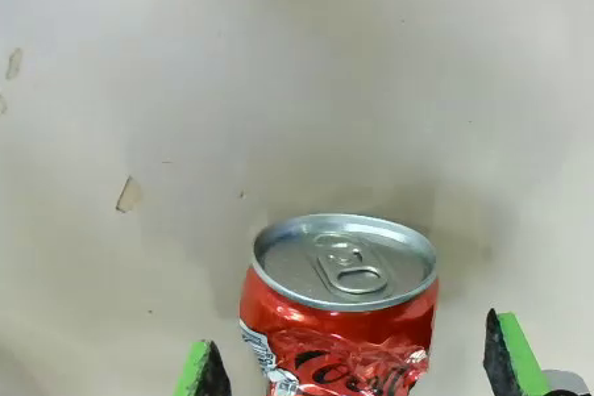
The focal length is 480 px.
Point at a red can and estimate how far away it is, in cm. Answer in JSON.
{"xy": [337, 363], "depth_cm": 11.8}
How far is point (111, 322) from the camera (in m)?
0.156
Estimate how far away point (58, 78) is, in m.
0.125
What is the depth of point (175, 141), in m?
0.136
